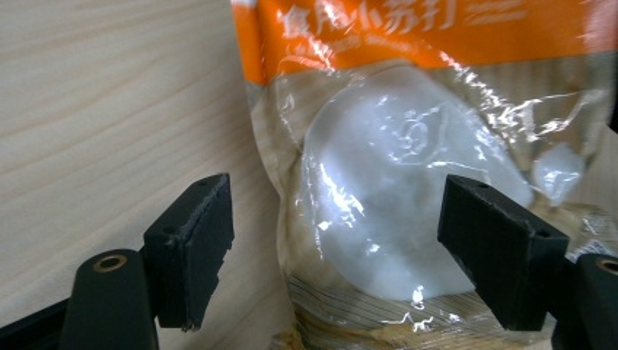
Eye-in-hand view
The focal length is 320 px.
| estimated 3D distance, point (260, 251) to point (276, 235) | 1 cm |
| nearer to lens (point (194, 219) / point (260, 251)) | point (194, 219) |
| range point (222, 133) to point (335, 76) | 6 cm |
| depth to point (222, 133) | 15 cm |
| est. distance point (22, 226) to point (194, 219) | 7 cm |
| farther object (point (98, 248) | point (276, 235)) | point (276, 235) |
